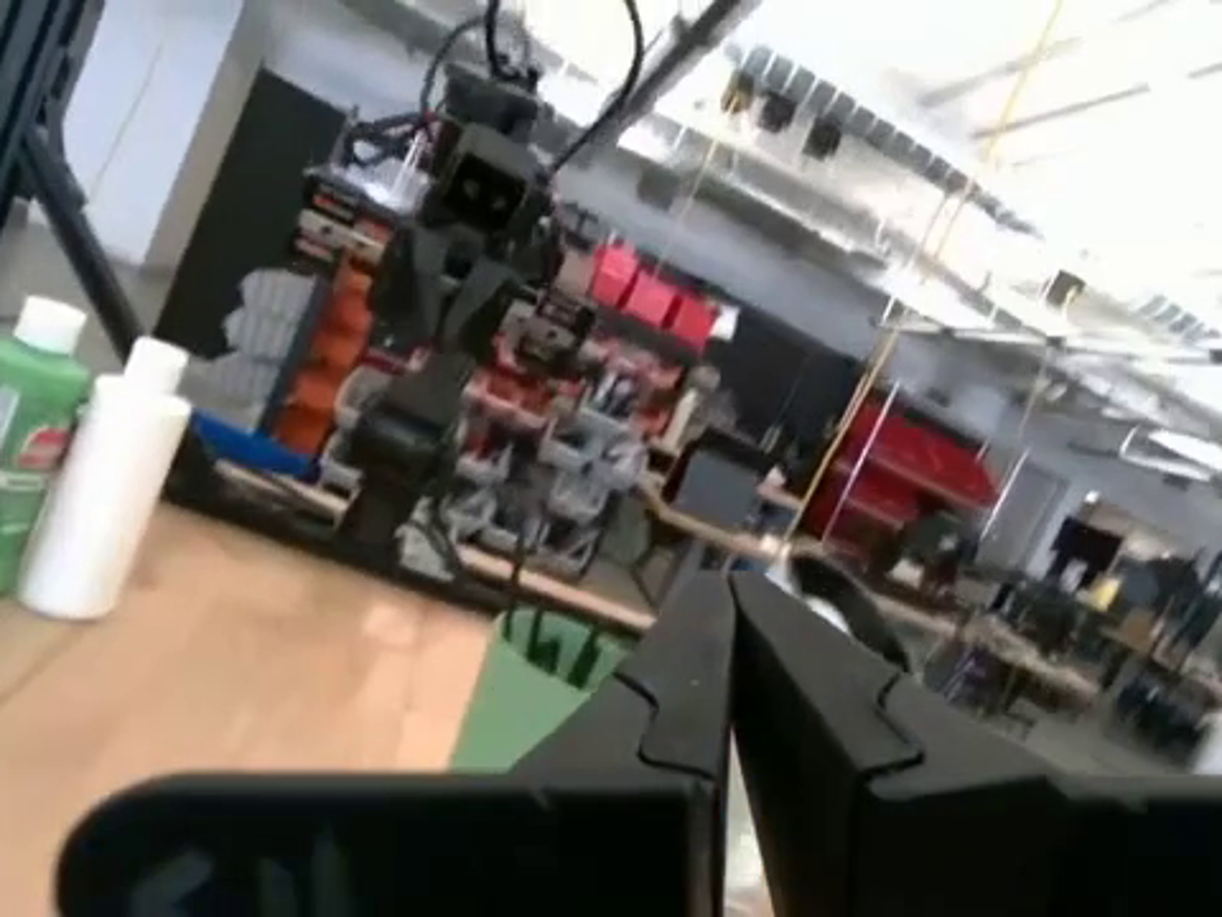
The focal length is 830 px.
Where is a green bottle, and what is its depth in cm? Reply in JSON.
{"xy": [24, 393], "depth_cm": 42.3}
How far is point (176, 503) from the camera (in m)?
0.679
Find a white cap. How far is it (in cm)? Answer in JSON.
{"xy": [54, 319], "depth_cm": 43.1}
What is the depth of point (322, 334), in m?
2.508
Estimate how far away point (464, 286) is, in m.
0.459
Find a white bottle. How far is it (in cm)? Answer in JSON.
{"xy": [105, 497], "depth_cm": 45.3}
